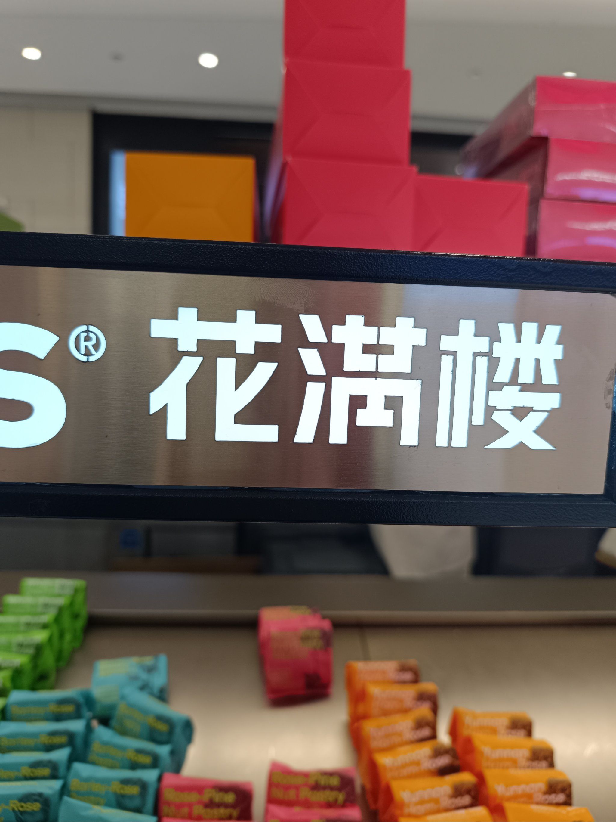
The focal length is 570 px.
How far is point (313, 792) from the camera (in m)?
0.50
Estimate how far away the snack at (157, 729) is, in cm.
58.4
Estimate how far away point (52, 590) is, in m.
0.77
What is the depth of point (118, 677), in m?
0.67
